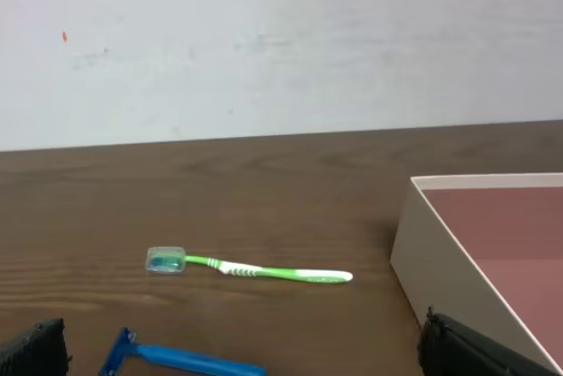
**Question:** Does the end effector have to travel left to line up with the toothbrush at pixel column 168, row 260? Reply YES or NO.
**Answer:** YES

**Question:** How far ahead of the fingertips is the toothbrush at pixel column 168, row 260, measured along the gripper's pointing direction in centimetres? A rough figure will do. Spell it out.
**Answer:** Twenty-two centimetres

